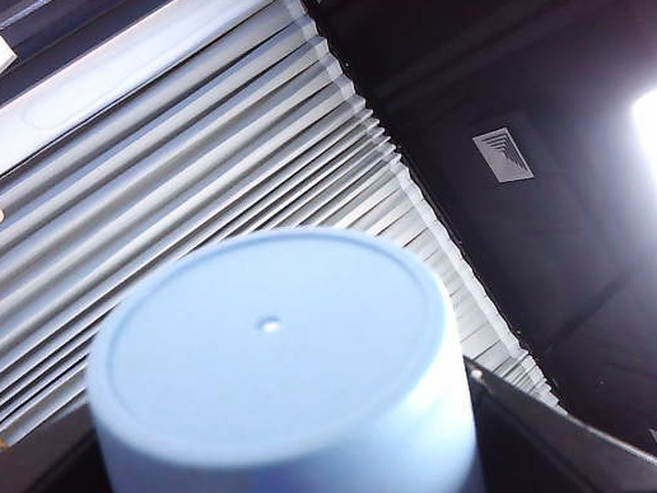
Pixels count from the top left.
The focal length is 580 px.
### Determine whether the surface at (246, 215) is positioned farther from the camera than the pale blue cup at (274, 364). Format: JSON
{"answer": true}

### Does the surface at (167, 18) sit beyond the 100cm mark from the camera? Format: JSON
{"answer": true}

